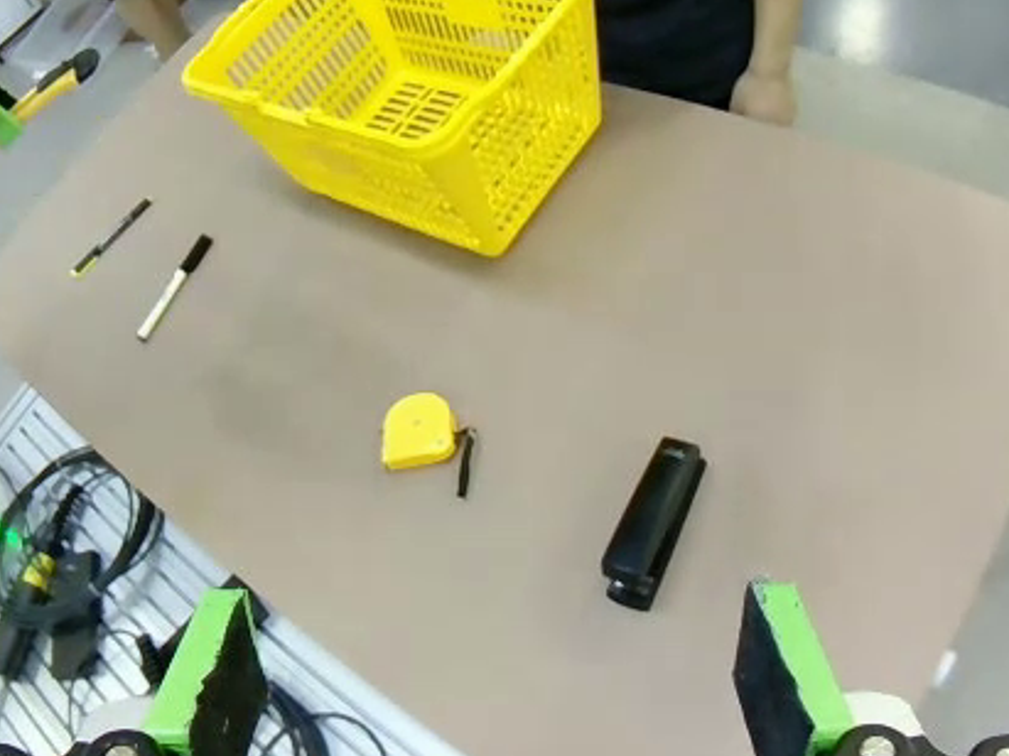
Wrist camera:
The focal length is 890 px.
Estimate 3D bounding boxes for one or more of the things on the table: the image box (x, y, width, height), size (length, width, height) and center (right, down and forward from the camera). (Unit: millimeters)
black stapler: [601, 437, 106, 174], [115, 38, 49], [106, 102, 605] mm

